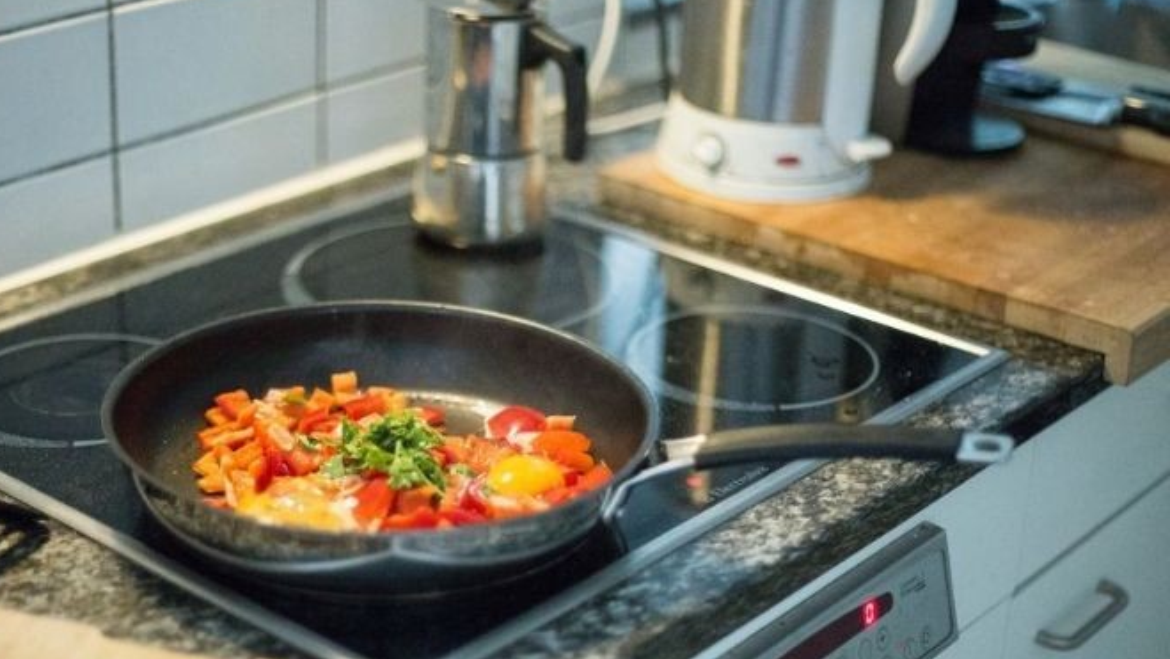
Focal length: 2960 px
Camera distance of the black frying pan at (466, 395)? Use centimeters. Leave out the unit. 163.8
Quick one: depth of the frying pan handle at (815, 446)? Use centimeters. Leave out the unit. 141.5
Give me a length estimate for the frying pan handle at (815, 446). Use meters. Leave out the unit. 0.193
